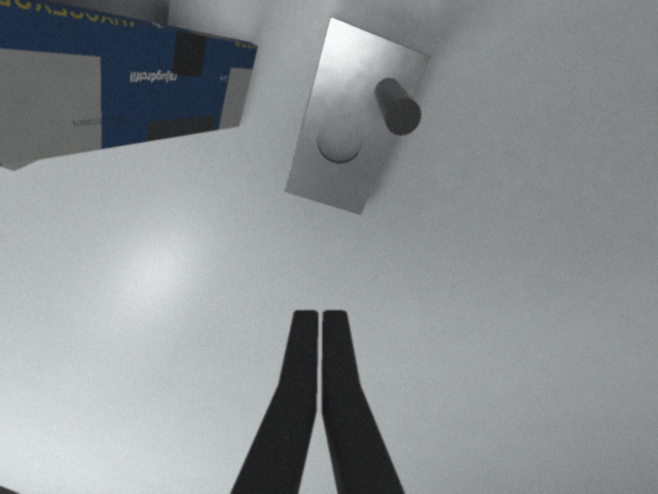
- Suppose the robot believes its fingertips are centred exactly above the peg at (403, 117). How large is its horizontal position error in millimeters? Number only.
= 55
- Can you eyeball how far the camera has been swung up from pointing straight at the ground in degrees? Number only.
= 35
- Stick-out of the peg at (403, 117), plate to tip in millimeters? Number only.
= 65
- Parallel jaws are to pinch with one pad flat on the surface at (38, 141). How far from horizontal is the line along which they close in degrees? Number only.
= 22
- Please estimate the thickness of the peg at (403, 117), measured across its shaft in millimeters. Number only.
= 17
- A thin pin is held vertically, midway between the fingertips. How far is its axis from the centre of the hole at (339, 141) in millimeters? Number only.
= 12
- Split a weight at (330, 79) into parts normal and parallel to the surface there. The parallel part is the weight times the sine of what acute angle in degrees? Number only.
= 0
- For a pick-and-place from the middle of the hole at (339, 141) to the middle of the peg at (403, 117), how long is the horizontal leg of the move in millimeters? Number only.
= 44
